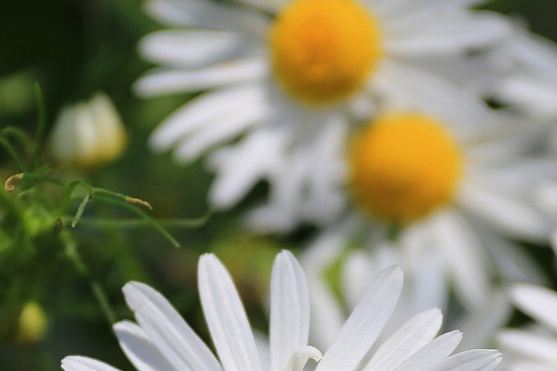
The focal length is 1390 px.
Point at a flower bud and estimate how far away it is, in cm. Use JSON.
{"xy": [89, 134], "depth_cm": 18.2}
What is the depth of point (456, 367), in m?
0.138
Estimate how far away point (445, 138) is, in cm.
21.0
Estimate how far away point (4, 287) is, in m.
0.164
